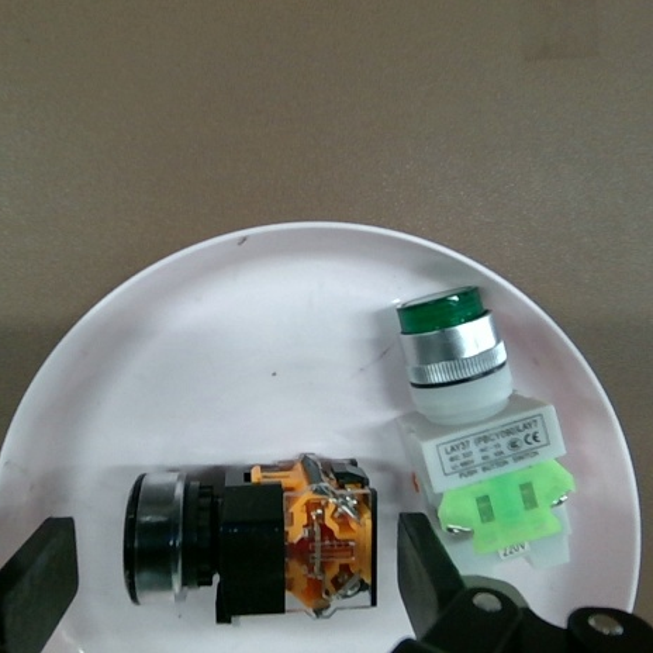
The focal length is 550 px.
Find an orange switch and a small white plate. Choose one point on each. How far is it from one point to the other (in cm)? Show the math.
Orange switch: pixel (270, 548), depth: about 14.2 cm
Small white plate: pixel (241, 328), depth: about 16.6 cm
Difference in the image plane: about 5.8 cm
Depth difference = 16.6 - 14.2 = 2.4 cm
Distance = sqrt(difference in the image plane^2 + depth difference^2) = sqrt(5.8^2 + 2.4^2) = 6.3 cm
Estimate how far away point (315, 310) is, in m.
0.166
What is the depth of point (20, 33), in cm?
16.5
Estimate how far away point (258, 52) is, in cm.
16.5
